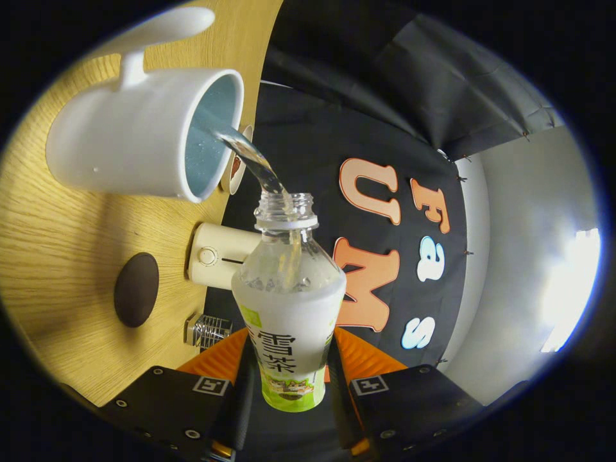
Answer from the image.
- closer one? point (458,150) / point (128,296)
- Point (128,296)
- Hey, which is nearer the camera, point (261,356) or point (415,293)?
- Point (261,356)
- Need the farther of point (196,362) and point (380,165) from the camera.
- Point (380,165)
